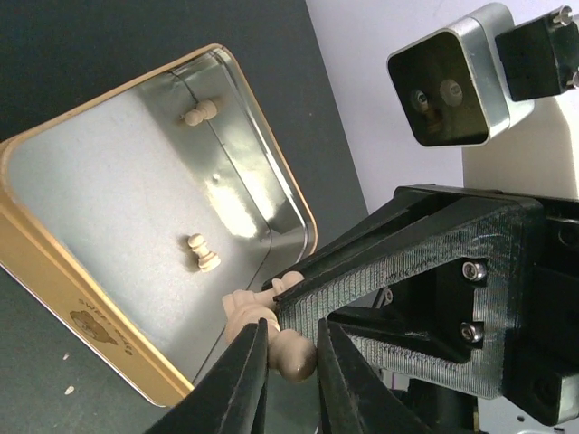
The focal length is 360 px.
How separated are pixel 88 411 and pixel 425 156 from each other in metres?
0.557

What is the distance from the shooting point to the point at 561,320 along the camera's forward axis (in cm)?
10.7

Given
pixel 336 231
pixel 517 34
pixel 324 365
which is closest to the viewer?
pixel 324 365

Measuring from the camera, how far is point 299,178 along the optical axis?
43.4 cm

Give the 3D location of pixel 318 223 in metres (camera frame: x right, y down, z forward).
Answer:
(0.037, 0.006, 0.460)

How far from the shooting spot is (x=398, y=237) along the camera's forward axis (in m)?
0.117

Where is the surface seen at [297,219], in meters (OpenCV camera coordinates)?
(0.006, 0.000, 0.321)

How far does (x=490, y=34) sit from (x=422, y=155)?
0.505m

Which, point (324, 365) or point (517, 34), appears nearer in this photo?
point (324, 365)

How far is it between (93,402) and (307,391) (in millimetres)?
238

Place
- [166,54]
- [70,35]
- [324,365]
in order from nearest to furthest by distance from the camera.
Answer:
1. [324,365]
2. [70,35]
3. [166,54]

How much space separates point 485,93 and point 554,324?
76 mm

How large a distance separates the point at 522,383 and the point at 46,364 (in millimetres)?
209

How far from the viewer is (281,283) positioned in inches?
4.67

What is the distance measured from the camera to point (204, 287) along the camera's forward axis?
0.896 ft

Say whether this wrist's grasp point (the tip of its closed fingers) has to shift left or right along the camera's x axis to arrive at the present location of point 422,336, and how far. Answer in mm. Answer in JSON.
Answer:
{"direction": "right", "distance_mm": 47}

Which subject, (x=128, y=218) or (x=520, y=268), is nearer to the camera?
(x=520, y=268)

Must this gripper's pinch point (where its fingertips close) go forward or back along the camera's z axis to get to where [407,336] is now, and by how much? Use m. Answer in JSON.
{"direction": "forward", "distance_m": 0.031}

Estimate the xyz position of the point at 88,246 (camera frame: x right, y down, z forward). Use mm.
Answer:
(-116, 15, 201)

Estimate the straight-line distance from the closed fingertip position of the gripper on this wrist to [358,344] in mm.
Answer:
30

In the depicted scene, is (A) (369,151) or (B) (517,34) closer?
(B) (517,34)

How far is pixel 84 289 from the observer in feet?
0.490

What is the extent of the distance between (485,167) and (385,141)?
0.478m

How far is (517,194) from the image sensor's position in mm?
130

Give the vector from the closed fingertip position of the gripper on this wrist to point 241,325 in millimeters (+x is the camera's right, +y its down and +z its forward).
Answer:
(-15, -2, 7)

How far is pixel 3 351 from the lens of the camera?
0.163 meters

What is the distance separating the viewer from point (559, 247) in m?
0.111
